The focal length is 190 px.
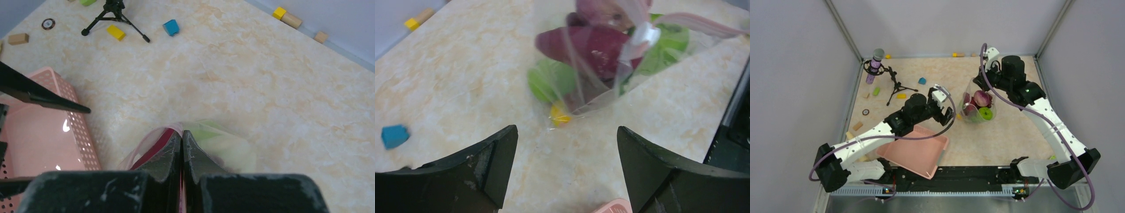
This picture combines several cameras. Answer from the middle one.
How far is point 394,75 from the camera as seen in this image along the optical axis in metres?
0.43

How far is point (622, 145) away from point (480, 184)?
0.09 meters

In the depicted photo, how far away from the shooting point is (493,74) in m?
0.42

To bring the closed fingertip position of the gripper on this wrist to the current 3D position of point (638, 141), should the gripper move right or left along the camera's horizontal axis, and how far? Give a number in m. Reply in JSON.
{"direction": "right", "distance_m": 0.041}

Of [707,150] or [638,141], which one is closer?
[638,141]

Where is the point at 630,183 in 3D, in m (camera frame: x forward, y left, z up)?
(0.114, -0.039, -0.046)

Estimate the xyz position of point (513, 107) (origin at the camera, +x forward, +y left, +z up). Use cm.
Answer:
(39.2, 10.8, -0.2)

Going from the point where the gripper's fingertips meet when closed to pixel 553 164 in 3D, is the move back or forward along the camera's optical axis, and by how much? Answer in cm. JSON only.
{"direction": "forward", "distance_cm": 20.0}

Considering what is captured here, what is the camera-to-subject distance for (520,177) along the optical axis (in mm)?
342

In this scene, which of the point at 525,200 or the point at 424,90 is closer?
the point at 525,200

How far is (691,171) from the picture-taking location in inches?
2.56

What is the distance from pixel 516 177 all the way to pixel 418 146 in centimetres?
20.5

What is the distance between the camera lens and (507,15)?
0.49 m

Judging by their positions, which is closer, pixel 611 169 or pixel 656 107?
pixel 611 169

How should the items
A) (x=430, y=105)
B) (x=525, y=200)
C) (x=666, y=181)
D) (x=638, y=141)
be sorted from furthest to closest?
1. (x=430, y=105)
2. (x=525, y=200)
3. (x=638, y=141)
4. (x=666, y=181)

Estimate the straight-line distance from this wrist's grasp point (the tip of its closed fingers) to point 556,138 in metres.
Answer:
0.22

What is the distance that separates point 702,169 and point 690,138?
0.35 m

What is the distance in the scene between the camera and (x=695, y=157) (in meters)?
0.35

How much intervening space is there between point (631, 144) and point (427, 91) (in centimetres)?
45.6

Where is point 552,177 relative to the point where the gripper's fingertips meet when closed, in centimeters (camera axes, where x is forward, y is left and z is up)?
(19.1, 2.4, -10.7)

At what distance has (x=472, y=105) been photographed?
0.40 meters

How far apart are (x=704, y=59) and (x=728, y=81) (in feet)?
0.21

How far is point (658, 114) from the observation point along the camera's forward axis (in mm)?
379

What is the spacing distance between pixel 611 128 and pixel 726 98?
9.76 inches

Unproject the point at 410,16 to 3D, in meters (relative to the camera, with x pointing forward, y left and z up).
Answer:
(0.485, 0.399, 0.230)

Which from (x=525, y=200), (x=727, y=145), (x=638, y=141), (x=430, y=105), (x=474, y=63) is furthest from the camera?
(x=474, y=63)

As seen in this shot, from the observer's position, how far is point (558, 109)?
1.160 feet
